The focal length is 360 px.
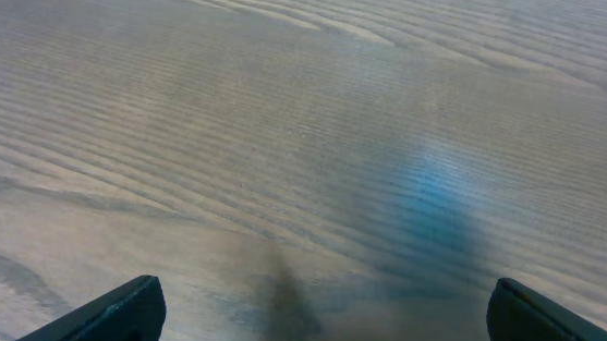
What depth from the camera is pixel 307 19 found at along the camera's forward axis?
296 mm

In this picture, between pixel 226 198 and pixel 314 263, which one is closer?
pixel 314 263

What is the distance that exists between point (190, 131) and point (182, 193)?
0.150 feet

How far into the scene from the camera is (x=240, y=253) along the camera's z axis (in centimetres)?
19.3

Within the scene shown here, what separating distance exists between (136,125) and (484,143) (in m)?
0.231

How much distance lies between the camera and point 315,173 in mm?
218

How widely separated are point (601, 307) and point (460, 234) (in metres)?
0.078

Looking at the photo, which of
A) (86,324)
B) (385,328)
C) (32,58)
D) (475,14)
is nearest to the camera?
(86,324)

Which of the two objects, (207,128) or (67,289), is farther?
(207,128)

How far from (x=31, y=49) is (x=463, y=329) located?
0.351 metres

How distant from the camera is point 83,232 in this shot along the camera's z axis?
20.1 centimetres

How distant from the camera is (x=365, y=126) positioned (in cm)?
23.6

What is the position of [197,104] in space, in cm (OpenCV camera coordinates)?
(-7.3, -4.6, 24.9)

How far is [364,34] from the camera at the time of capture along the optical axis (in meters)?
0.285

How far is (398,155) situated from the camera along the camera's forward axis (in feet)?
0.736

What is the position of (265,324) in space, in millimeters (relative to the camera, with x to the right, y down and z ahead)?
(-19, 76, 175)

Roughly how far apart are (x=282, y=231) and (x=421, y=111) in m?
0.128

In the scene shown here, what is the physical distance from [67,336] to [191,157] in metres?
0.167

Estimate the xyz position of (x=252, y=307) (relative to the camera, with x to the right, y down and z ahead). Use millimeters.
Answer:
(-25, 69, 179)

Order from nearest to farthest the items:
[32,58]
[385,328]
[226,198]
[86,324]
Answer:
[86,324]
[385,328]
[226,198]
[32,58]

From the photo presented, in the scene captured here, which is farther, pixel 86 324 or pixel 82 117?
pixel 82 117

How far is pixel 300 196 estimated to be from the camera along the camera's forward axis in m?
0.210

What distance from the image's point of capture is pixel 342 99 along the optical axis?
24.9cm
